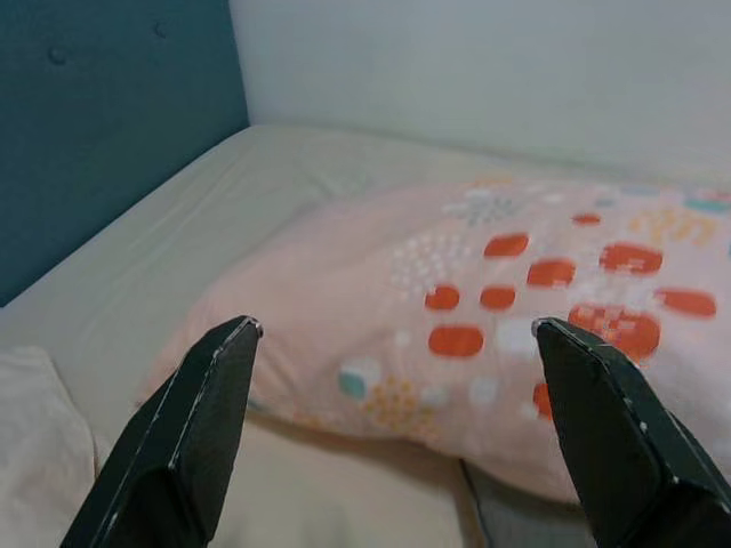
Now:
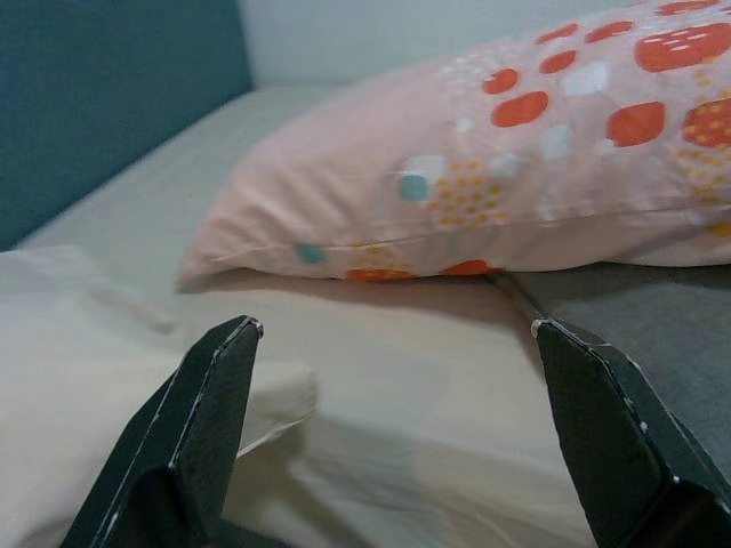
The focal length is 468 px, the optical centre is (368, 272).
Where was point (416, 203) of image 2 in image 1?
[354, 400]
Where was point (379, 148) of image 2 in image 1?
[322, 339]
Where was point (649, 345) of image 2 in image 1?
out of view
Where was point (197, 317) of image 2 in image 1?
hidden
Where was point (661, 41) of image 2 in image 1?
[595, 316]
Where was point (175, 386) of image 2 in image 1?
on the gripper
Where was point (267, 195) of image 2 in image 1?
hidden
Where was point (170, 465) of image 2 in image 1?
on the gripper
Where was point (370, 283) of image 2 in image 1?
[320, 429]
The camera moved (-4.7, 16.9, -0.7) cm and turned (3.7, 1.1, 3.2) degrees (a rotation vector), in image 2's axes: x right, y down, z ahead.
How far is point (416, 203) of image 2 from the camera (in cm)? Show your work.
Match in image 1: (354, 400)
Lens distortion: small
With the camera's turn undone = (354, 400) rotated by (-3.7, -1.1, -3.2) degrees = (353, 434)
Disparity in y = 434 - 203 = 231 px
Pixels from centre = 434 - 272 = 162 px
Depth = (focal length * move down - pixels from centre * move ahead) / disparity = (468 * 16.9 - 162 * (-0.7)) / 231 = (7909.2 - (-113.4)) / 231 = 8022.6 / 231 = 34.7 cm
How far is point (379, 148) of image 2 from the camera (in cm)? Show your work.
Match in image 1: (322, 339)
Lens distortion: small
With the camera's turn undone = (322, 339) rotated by (-3.7, -1.1, -3.2) degrees = (317, 373)
Disparity in y = 373 - 148 = 225 px
Pixels from centre = 373 - 272 = 101 px
Depth = (focal length * move down - pixels from centre * move ahead) / disparity = (468 * 16.9 - 101 * (-0.7)) / 225 = (7909.2 - (-70.7)) / 225 = 7979.9 / 225 = 35.5 cm
